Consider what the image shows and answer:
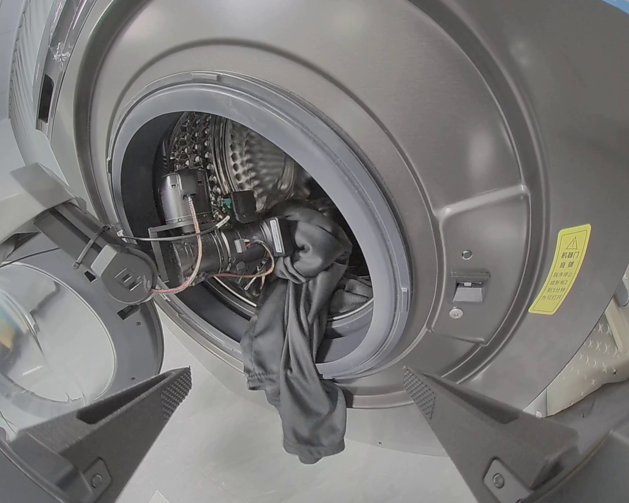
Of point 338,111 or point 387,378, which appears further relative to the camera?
point 387,378

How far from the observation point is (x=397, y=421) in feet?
0.83

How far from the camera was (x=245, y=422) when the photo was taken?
1.550ft

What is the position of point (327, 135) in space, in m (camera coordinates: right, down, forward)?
(0.006, -0.050, 0.091)

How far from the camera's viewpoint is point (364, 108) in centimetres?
8.5

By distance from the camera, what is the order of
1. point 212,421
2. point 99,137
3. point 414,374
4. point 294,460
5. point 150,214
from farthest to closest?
point 212,421, point 294,460, point 150,214, point 99,137, point 414,374

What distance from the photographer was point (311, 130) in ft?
0.30

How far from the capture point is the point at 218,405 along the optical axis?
1.713ft

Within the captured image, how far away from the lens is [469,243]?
0.327 ft

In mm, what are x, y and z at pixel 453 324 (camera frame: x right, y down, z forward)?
(90, 46, 131)

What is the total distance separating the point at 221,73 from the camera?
0.09 meters

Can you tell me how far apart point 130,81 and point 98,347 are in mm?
381

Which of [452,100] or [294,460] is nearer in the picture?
[452,100]

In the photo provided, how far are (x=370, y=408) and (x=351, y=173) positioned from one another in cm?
26.7

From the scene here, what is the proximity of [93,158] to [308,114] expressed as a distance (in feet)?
0.86

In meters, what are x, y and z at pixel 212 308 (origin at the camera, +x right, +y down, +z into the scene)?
(-0.155, 0.087, 0.320)

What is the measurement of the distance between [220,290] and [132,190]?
0.656 feet

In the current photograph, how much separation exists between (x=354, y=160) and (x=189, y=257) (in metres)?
0.16

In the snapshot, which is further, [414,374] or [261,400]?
[261,400]

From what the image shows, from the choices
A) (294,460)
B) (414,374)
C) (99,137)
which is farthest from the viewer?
(294,460)

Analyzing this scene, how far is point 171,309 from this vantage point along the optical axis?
321 millimetres

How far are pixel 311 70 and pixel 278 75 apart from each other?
1.6 cm

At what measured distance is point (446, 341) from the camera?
0.14 metres
